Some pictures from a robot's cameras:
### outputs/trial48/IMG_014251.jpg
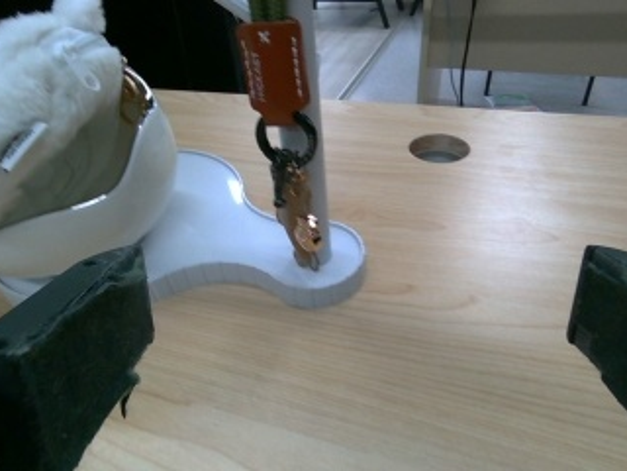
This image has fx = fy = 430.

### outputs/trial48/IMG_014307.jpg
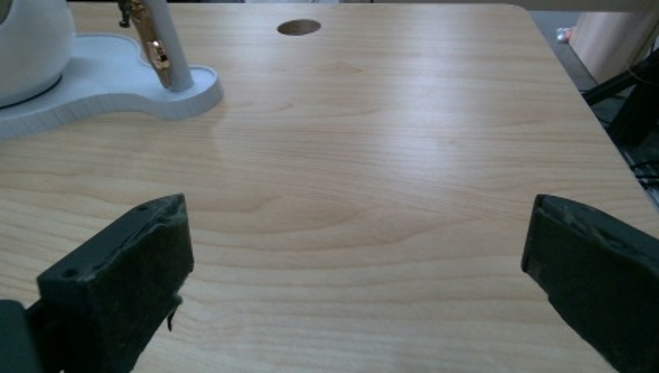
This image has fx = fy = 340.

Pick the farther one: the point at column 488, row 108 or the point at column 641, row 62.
point at column 641, row 62

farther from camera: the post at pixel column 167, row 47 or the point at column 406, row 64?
point at column 406, row 64

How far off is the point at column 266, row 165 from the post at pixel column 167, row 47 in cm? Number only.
11.6

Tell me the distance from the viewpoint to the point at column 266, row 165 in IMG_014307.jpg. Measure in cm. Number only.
21.2

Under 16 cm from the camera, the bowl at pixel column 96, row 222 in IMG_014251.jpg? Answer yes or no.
no

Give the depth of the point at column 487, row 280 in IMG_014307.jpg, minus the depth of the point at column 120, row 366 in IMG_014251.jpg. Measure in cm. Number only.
7.3

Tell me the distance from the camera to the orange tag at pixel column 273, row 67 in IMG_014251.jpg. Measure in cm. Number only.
16.5

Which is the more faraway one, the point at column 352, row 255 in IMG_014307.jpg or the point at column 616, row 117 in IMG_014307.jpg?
point at column 616, row 117 in IMG_014307.jpg

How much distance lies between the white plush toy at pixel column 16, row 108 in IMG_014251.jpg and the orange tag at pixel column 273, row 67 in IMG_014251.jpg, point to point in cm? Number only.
10.1

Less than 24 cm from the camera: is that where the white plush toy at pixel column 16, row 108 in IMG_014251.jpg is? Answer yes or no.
yes

